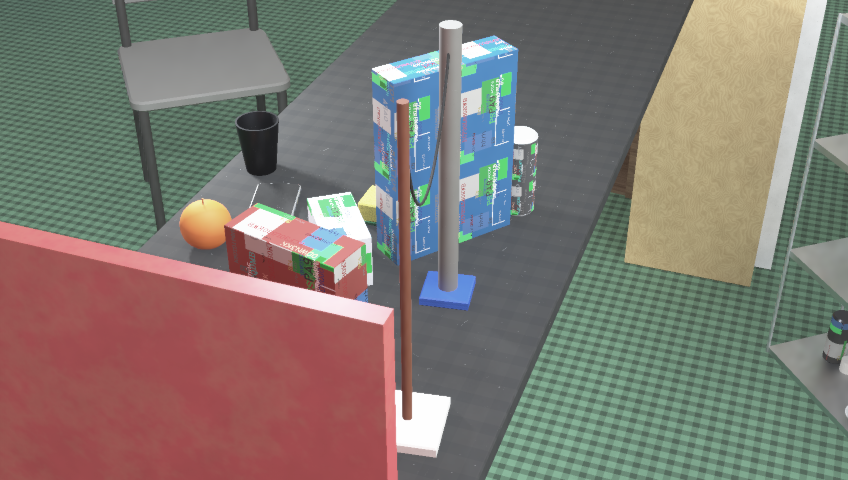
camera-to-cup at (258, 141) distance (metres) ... 1.8
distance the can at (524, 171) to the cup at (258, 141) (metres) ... 0.4
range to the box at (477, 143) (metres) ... 1.6
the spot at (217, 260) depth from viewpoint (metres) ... 1.6
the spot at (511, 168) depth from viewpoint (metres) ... 1.6
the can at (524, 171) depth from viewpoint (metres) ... 1.6
